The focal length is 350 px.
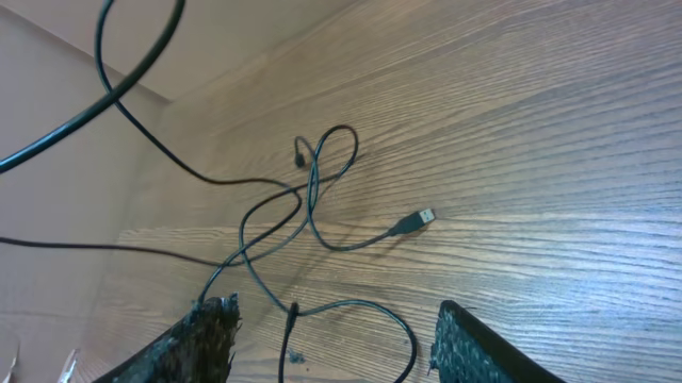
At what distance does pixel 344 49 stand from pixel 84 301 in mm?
888

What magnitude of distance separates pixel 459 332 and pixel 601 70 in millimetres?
324

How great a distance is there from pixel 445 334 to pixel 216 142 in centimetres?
70.4

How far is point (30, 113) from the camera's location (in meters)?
0.809

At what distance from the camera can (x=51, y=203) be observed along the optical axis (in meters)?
0.837

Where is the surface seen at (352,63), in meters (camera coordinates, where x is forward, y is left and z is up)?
(0.518, -0.022, 0.190)

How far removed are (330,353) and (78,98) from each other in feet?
3.051

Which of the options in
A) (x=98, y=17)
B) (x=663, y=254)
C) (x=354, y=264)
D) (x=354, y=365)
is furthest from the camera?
(x=98, y=17)

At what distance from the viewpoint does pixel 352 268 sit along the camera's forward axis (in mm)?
392

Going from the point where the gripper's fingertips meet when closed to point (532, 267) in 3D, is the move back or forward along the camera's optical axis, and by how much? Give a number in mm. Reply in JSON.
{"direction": "forward", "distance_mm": 183}

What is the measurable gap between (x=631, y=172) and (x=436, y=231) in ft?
0.522

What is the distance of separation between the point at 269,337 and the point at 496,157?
34.2 cm

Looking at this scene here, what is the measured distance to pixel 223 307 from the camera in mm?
85

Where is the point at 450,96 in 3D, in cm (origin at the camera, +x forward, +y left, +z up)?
(38.4, -12.5, 10.4)

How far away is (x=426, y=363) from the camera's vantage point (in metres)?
0.306

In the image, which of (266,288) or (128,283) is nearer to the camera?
(266,288)

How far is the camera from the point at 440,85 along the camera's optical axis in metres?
0.398

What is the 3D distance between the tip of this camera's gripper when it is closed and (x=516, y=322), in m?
0.238

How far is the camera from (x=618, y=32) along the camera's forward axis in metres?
0.295

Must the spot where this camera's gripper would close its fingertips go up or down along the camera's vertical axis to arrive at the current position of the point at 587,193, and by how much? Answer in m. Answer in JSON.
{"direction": "up", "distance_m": 0.032}

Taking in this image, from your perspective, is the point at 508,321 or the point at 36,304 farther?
the point at 36,304

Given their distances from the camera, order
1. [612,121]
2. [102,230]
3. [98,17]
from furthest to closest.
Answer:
[102,230] > [98,17] > [612,121]

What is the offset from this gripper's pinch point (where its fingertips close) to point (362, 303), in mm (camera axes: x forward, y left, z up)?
(271, -27, -86)

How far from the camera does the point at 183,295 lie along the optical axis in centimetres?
60.8

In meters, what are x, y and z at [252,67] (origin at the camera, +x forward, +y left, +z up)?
(0.733, 0.183, 0.260)

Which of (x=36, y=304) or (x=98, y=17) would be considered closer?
(x=98, y=17)

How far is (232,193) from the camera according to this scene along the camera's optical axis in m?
0.611
